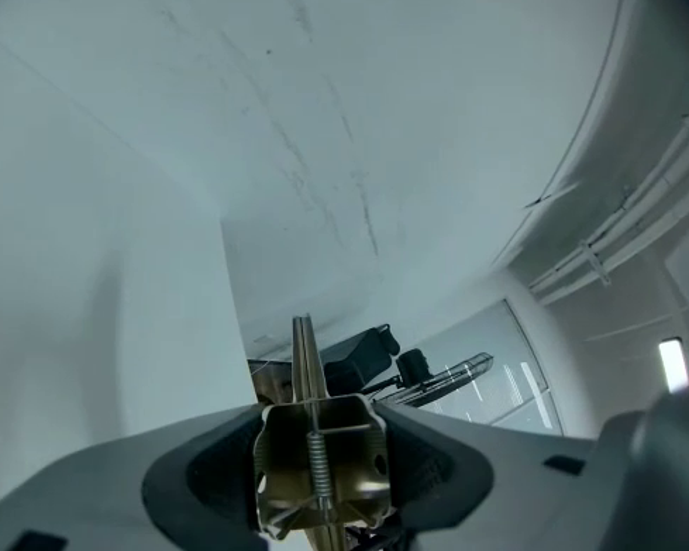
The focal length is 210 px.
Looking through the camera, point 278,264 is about 62 cm away.
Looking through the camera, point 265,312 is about 84 cm away.
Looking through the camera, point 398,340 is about 225 cm away.
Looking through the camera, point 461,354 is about 204 cm away.
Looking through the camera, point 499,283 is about 222 cm away.
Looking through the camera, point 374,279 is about 102 cm away.
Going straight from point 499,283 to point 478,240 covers 149 cm.
